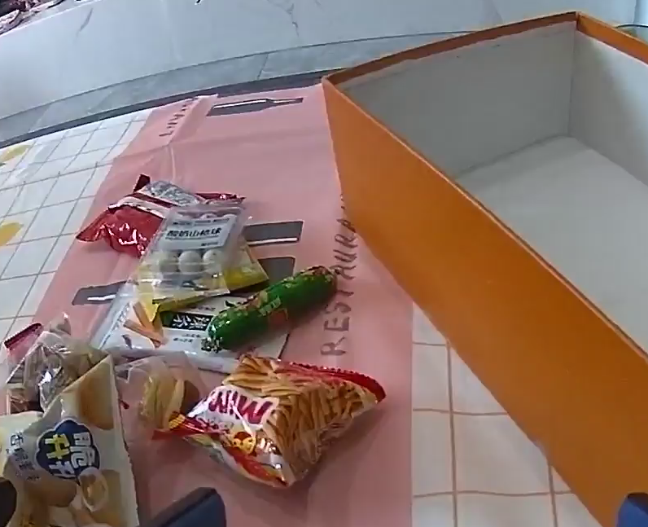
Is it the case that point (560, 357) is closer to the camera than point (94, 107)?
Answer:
yep
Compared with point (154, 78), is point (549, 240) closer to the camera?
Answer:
yep
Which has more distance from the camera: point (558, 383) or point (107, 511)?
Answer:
point (107, 511)
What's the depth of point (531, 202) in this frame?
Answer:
421 millimeters
